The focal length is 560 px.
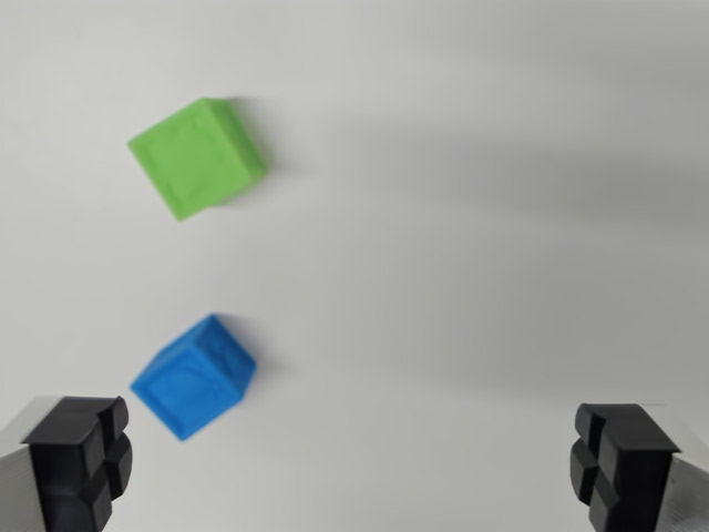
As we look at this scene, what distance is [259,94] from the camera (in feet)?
1.221

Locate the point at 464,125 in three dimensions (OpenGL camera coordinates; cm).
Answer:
(6.8, 9.5, -37.7)

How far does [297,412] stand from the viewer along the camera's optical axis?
0.436 metres

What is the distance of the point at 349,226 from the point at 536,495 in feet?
0.876

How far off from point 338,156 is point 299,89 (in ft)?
0.165

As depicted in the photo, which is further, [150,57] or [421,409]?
[421,409]

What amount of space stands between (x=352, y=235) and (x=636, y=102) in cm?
20.8

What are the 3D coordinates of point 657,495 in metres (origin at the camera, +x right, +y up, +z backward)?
(0.047, -0.037, -0.091)

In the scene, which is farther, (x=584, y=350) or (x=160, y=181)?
(x=584, y=350)

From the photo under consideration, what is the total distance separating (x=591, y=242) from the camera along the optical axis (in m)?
0.398

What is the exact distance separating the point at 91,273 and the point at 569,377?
0.361 meters

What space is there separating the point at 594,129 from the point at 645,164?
0.144ft

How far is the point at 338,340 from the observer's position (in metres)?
0.419

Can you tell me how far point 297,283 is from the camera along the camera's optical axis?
407 millimetres

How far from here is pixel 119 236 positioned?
1.308 ft

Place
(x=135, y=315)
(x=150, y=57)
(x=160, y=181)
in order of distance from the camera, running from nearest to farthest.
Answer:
1. (x=160, y=181)
2. (x=150, y=57)
3. (x=135, y=315)

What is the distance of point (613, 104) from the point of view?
1.222 feet

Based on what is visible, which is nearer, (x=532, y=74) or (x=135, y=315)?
(x=532, y=74)

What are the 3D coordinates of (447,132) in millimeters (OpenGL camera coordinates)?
(56, 91, -378)

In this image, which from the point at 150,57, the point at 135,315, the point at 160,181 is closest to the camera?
the point at 160,181

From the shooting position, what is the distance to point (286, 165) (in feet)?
1.262

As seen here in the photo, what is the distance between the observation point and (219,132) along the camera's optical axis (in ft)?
1.083

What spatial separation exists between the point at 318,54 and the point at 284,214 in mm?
108
